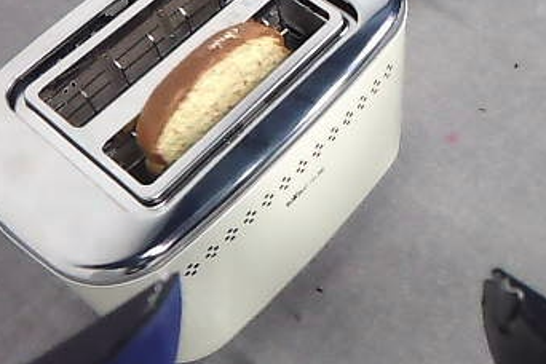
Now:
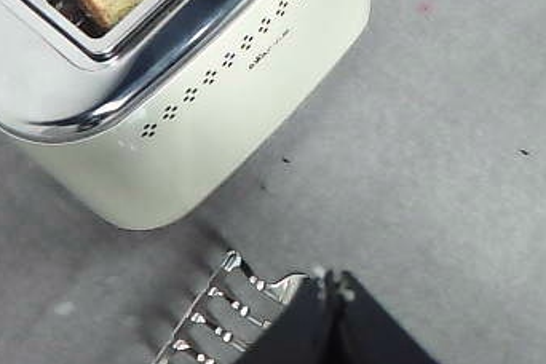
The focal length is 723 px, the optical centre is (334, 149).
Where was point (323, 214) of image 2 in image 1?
[357, 345]
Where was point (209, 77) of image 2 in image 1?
[250, 217]
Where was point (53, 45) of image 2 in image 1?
[106, 192]
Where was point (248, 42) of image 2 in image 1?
[286, 182]
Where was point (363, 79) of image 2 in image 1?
[394, 208]
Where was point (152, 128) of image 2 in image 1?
[194, 267]
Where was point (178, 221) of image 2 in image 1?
[214, 353]
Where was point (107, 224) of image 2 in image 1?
hidden
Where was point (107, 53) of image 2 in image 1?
[156, 198]
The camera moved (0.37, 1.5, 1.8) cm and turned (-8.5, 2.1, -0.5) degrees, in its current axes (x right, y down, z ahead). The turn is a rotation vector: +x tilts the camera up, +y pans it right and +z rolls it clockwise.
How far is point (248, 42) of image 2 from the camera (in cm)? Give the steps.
Match in image 1: (286, 182)
Lens distortion: small
Without the rotation = (286, 182) rotated by (8.5, -2.1, 0.5) degrees = (259, 74)
Disparity in y = 74 − 42 = 32 px
Pixels from centre = 74 − 149 = -75 px
Depth = (focal length × move down − pixels from centre × move ahead) ÷ disparity = (723 × 1.5 − (-75) × 1.8) ÷ 32 = (1084.5 − (-135)) ÷ 32 = 1219.5 ÷ 32 = 38.1 cm
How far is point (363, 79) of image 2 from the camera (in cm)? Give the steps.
Match in image 1: (394, 208)
Lens distortion: small
Without the rotation = (394, 208) rotated by (8.5, -2.1, 0.5) degrees = (367, 101)
Disparity in y = 101 − 79 = 22 px
Pixels from centre = 101 − 149 = -48 px
Depth = (focal length × move down − pixels from centre × move ahead) ÷ disparity = (723 × 1.5 − (-48) × 1.8) ÷ 22 = (1084.5 − (-86.4)) ÷ 22 = 1170.9 ÷ 22 = 53.2 cm
